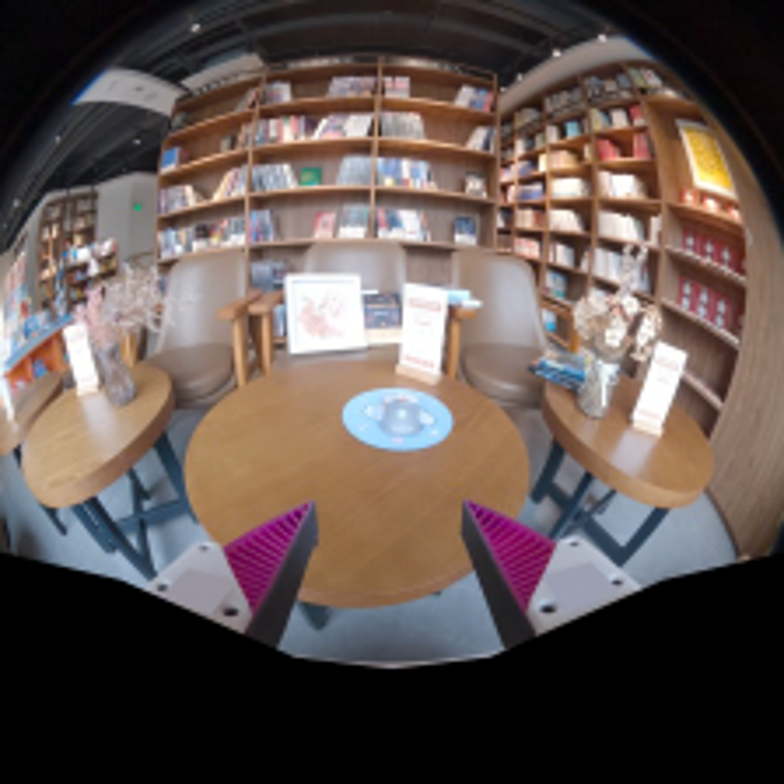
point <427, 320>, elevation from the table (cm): 14.0
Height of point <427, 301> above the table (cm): 18.1
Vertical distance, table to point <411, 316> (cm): 13.9
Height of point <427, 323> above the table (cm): 13.3
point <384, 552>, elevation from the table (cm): 0.0
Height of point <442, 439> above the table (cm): 0.0
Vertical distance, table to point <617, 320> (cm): 24.1
